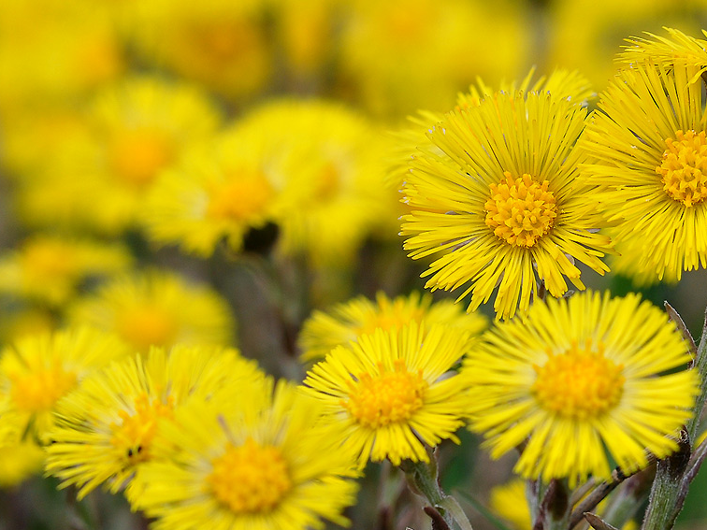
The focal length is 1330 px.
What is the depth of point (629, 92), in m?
0.147
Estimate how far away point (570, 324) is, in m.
0.141
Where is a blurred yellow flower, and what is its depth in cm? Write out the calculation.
Location: (135, 410)
Edge pixels: (45, 467), (233, 349)
Size in pixels = sqrt((233 - 45)^2 + (467 - 349)^2) = 222 px
True size: about 2.6 cm
Depth = focal length * true size / size in pixels = 1330 * 2.6 / 222 = 15.6 cm
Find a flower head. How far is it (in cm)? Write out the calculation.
Location: (582, 385)
Edge pixels: (468, 399), (694, 372)
Size in pixels = sqrt((694 - 468)^2 + (399 - 372)^2) = 228 px
True size: about 2.3 cm
Depth = focal length * true size / size in pixels = 1330 * 2.3 / 228 = 13.4 cm
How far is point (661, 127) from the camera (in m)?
0.149
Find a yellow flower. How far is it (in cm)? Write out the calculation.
Location: (503, 200)
Edge pixels: (497, 315), (511, 93)
Size in pixels = sqrt((511 - 497)^2 + (315 - 93)^2) = 222 px
True size: about 2.5 cm
Depth = focal length * true size / size in pixels = 1330 * 2.5 / 222 = 15.0 cm
